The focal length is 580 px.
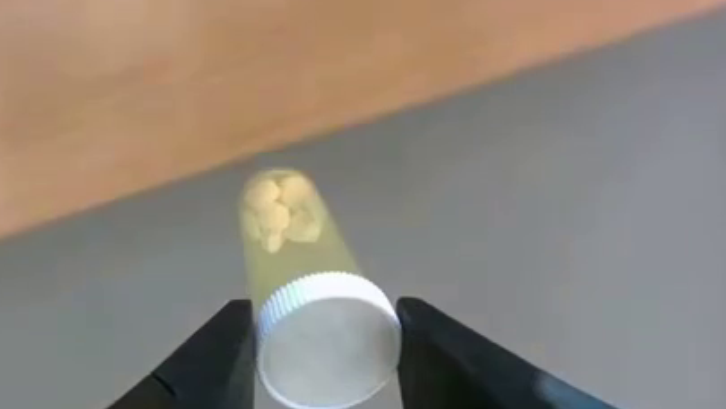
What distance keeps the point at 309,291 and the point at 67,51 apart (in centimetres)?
9.6

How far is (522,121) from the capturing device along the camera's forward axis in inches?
9.15

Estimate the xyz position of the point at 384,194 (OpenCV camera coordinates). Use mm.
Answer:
(7, -4, 228)

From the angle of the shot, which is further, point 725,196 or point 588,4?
point 725,196

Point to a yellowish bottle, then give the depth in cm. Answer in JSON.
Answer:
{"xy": [314, 296], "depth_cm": 9.0}

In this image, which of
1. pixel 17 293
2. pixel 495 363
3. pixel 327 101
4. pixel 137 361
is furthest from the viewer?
pixel 137 361

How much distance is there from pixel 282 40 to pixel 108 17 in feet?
0.143

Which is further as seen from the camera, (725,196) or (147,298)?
(725,196)

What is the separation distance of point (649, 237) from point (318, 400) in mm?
214

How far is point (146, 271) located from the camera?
213mm

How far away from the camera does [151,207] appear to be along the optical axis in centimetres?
20.5

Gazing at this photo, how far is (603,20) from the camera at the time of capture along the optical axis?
175 millimetres

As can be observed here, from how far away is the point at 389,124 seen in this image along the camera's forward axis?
0.718 feet

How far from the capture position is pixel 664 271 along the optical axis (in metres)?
0.277

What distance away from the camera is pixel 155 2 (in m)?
0.141

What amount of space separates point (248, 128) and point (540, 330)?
0.176 metres

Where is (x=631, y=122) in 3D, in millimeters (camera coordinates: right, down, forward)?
(102, -31, 245)

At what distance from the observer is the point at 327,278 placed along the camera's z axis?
93 mm
